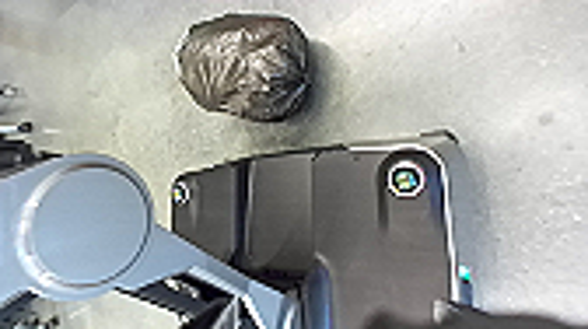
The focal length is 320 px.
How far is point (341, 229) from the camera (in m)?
0.529
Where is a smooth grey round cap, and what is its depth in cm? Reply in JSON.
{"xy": [85, 218], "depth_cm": 28.4}
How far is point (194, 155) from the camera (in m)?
1.133
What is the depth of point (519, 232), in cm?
63.0
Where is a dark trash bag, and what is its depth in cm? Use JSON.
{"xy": [243, 54], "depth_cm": 72.4}
